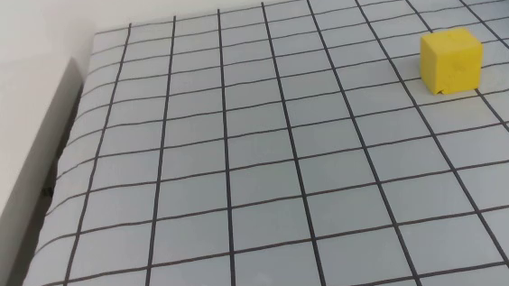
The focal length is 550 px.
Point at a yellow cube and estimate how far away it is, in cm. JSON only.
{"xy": [452, 53], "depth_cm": 42.7}
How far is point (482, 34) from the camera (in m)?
0.527
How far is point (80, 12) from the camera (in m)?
0.638
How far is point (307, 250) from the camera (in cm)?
32.9
